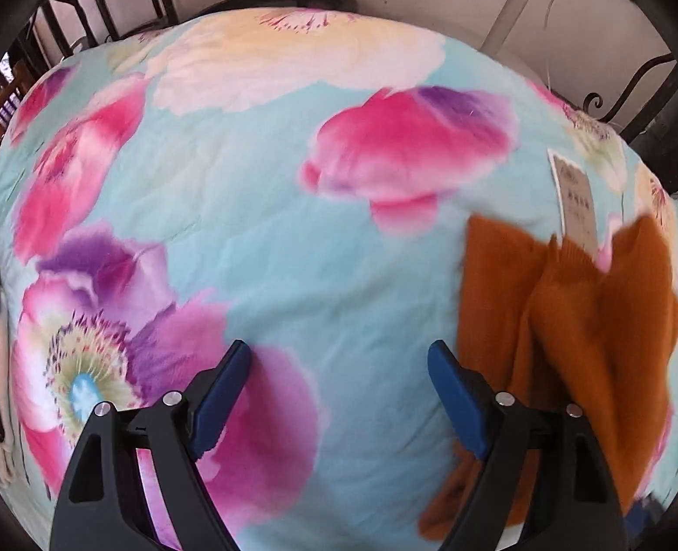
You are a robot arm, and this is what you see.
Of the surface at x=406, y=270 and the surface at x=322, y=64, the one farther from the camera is the surface at x=322, y=64.
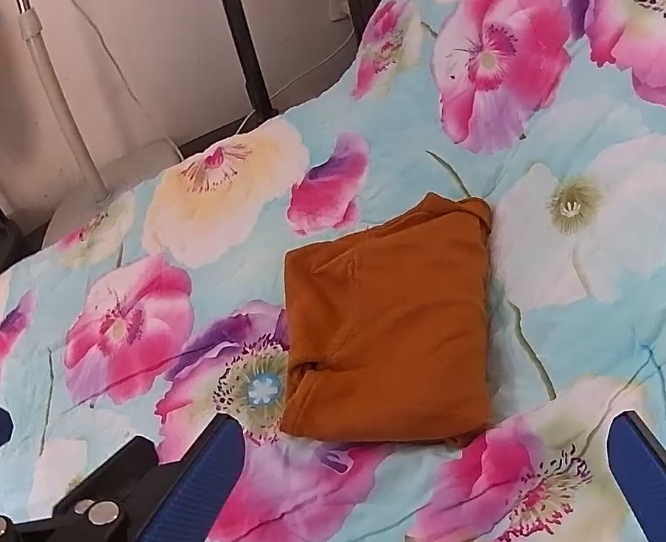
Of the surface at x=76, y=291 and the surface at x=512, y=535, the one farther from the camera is the surface at x=76, y=291.
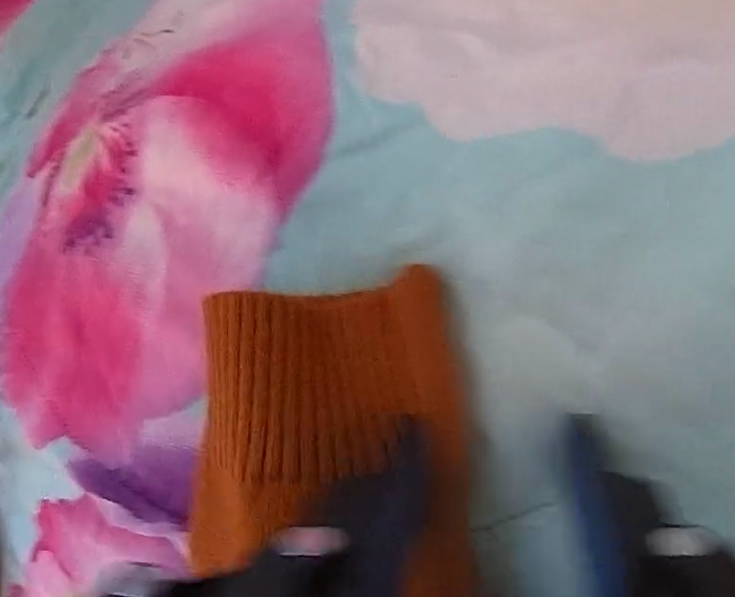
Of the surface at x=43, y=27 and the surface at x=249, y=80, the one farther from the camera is the surface at x=43, y=27.
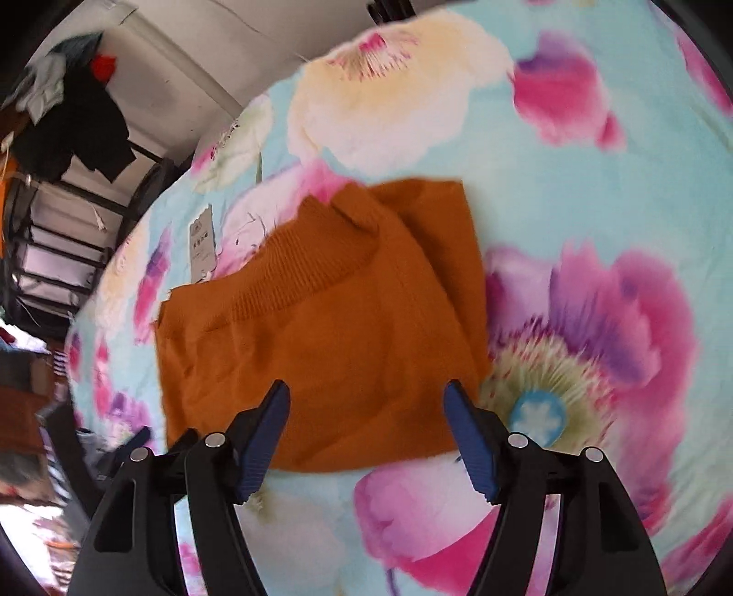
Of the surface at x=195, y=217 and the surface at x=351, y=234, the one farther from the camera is the surface at x=195, y=217.
